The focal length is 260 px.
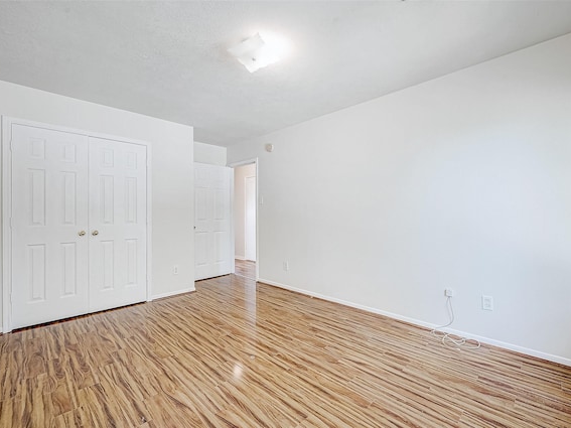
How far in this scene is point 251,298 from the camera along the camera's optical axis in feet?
12.2

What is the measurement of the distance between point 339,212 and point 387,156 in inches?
35.9

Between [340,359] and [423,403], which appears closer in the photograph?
[423,403]

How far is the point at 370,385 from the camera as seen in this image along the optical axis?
1818 mm

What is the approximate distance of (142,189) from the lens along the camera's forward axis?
140 inches

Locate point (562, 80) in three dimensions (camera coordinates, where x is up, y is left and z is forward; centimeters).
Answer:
(104, -216, 199)

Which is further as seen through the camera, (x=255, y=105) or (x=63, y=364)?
(x=255, y=105)

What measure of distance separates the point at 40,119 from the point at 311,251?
11.5 ft

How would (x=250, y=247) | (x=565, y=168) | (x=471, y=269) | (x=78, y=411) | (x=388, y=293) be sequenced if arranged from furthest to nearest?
(x=250, y=247) > (x=388, y=293) > (x=471, y=269) > (x=565, y=168) > (x=78, y=411)

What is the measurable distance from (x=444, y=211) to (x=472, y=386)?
1472mm

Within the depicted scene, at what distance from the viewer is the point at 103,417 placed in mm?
1564

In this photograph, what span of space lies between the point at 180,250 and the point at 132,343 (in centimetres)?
165

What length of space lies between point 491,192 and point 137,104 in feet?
12.8

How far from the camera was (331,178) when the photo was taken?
3.54m

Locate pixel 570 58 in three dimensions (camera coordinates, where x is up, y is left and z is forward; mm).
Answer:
(1191, -2190, 1961)

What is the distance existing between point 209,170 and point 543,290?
4.68 meters

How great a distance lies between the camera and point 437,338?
8.02ft

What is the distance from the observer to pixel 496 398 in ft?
5.49

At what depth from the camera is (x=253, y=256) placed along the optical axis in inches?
264

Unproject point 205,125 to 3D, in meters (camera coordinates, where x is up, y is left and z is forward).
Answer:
(1.32, 1.18, 3.94)

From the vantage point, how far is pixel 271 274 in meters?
4.40

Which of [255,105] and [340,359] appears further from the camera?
[255,105]

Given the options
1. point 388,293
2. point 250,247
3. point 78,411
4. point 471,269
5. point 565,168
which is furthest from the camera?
point 250,247
